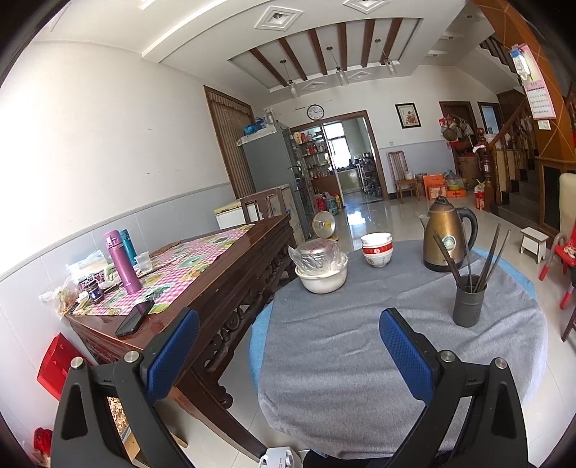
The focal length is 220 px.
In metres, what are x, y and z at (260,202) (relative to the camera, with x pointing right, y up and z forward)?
(-0.235, 0.387, 1.867)

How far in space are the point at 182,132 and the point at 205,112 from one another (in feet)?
2.157

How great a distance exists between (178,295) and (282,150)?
2.816 metres

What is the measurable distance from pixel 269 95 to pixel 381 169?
2.805m

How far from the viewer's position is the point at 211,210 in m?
2.200

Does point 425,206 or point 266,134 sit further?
point 425,206

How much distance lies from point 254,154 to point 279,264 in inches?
99.41

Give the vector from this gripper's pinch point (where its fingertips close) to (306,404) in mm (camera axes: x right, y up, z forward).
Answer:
(36, -266, 216)

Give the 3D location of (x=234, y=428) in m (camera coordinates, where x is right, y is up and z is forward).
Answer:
(-0.152, -0.519, 0.464)

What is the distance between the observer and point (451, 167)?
373.5 centimetres

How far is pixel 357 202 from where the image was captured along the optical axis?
473.5 centimetres

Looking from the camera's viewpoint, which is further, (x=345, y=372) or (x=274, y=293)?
(x=274, y=293)

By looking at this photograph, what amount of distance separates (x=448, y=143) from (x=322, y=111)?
115.57 inches

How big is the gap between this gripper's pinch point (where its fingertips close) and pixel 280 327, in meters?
0.522

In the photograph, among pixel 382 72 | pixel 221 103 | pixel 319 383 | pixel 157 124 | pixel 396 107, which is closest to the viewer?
pixel 319 383

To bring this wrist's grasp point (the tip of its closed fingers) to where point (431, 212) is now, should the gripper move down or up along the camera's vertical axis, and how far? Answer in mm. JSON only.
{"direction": "up", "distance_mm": 147}

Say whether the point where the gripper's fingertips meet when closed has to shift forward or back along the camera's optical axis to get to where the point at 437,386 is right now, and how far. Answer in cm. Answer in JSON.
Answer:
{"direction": "back", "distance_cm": 7.6}

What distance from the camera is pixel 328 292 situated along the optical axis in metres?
0.719

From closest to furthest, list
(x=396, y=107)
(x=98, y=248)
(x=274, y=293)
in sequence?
1. (x=274, y=293)
2. (x=98, y=248)
3. (x=396, y=107)

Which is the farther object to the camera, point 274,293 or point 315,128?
point 315,128

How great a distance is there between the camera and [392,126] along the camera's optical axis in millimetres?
3822

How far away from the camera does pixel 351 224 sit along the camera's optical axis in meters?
3.487

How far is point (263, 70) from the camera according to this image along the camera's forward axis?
261.2cm

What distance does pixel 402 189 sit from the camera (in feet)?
13.507

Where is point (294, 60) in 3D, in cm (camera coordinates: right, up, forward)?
(10.9, 284.5, 246.7)

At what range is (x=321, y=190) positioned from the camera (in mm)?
4639

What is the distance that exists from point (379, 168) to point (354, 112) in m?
1.340
